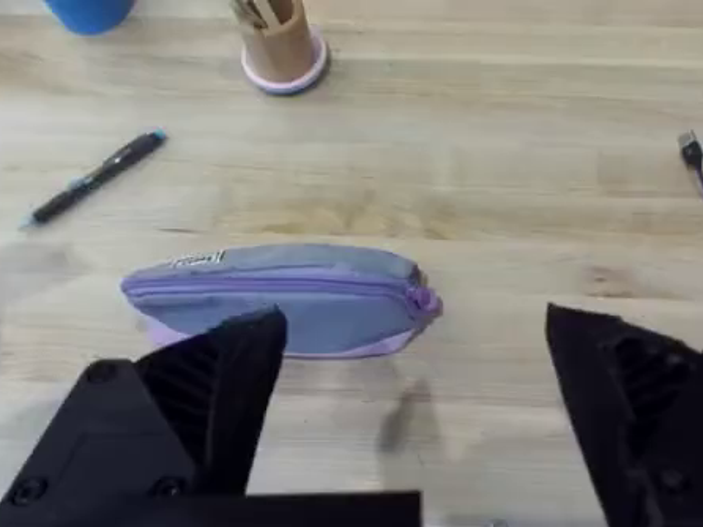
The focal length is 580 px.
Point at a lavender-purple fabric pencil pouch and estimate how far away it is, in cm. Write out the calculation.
Location: (353, 299)
Edge pixels: (130, 301), (438, 301)
Size in the image = 438 - 130 = 308 px
True size ≈ 22.3 cm
Distance = focal length * true size / size in the image = 580 * 22.3 / 308 = 42.0 cm
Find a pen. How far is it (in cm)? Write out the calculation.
Location: (147, 142)
Edge pixels: (21, 227), (162, 133)
Size in the image = sqrt((162 - 21)^2 + (227 - 133)^2) = 169 px
True size ≈ 14.8 cm
Distance = focal length * true size / size in the image = 580 * 14.8 / 169 = 50.8 cm
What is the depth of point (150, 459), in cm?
11.3
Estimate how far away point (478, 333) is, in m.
0.47
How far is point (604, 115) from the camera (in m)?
0.53
